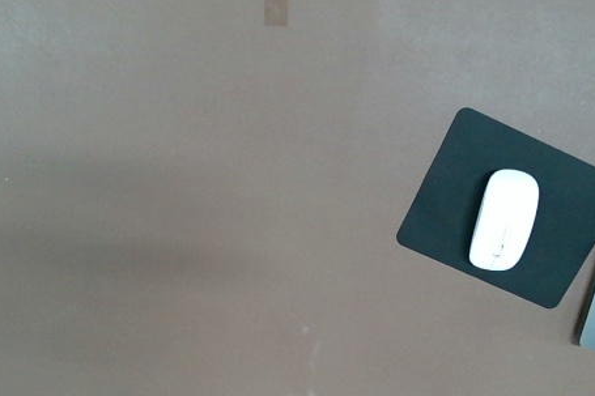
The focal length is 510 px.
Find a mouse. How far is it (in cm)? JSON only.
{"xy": [506, 218], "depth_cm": 53.2}
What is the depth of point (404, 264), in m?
0.57
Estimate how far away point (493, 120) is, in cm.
53.1
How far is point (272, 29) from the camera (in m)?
0.51
